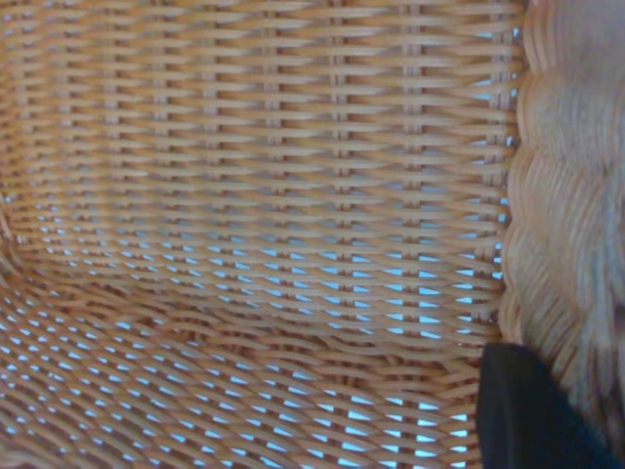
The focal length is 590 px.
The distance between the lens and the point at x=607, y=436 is 11 centimeters.
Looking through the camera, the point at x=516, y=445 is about 9 centimeters away.
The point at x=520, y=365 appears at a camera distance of 11 centimeters.
